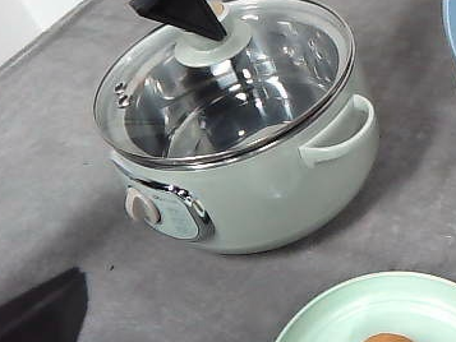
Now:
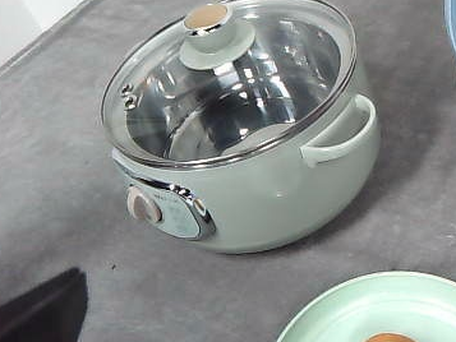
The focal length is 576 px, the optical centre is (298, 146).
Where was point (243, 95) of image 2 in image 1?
[241, 95]
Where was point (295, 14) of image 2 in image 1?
[293, 15]
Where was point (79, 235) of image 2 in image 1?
[78, 236]
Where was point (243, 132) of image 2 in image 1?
[241, 133]
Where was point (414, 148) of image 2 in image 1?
[413, 148]
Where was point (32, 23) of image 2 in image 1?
[32, 24]
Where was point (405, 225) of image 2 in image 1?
[404, 225]
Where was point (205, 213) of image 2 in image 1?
[203, 214]
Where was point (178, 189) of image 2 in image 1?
[176, 190]
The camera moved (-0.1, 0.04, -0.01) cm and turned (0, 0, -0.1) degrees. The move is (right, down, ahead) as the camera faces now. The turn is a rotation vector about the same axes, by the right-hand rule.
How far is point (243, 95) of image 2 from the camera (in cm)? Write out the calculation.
In image 1: (241, 95)
Lens distortion: small
Without the rotation = (241, 95) rotated by (0, 0, 0.1) degrees = (241, 95)
Parallax in x = 241 - 243 = -2 px, too small to triangulate
Depth: about 61.1 cm
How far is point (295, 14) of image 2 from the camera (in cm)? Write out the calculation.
In image 1: (293, 15)
Lens distortion: small
Without the rotation = (293, 15) rotated by (0, 0, 0.1) degrees = (293, 15)
Parallax in x = 293 - 295 = -2 px, too small to triangulate
Depth: about 57.6 cm
